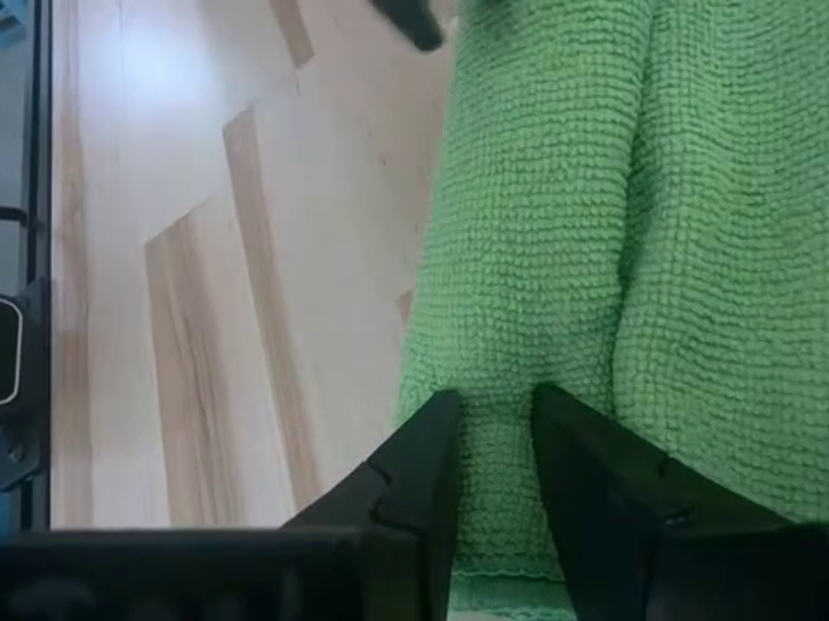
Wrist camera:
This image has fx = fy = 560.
* **camera range to the green towel at (708, 256):** 103 mm
* **gripper lateral delta to the green towel at (708, 256):** right by 38 mm
* **Up/down (gripper camera) from the tool axis to the green towel at (708, 256):** up
